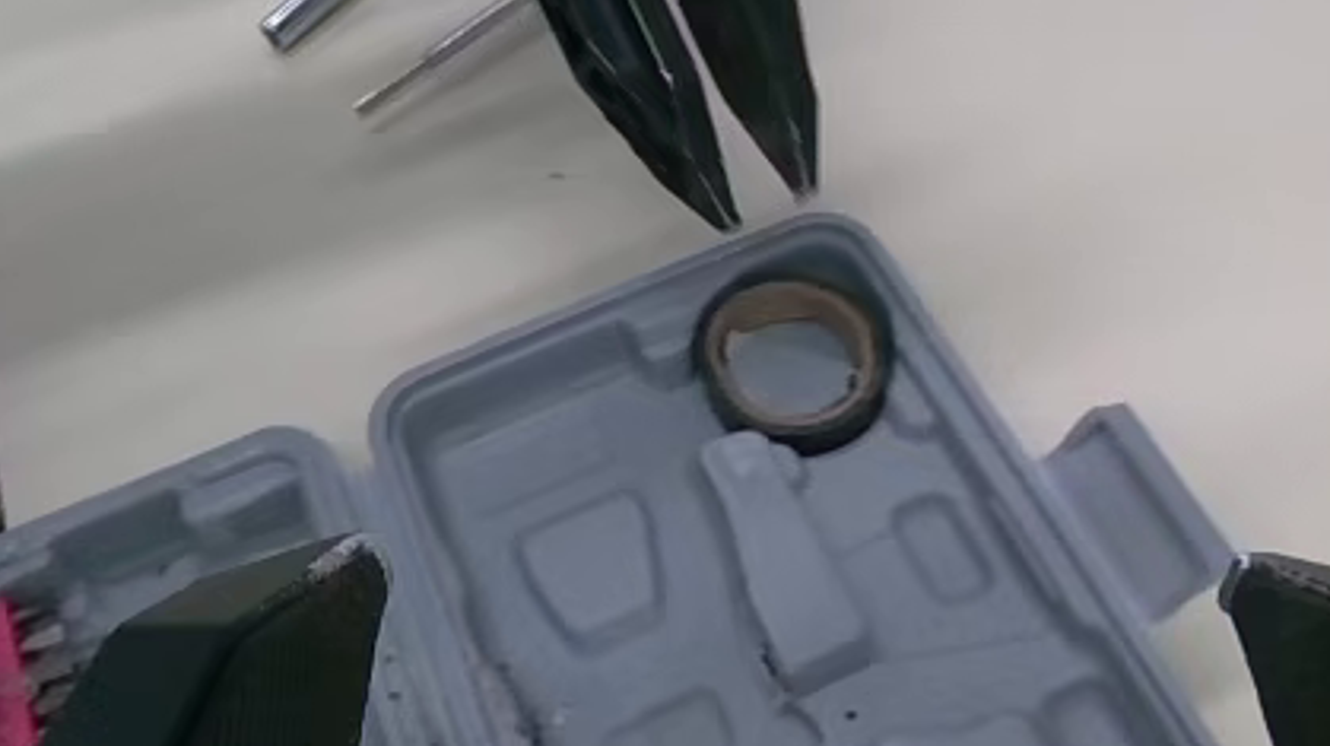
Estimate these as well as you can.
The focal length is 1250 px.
[request] Width of the tape roll please.
[reply] ~4.0 centimetres
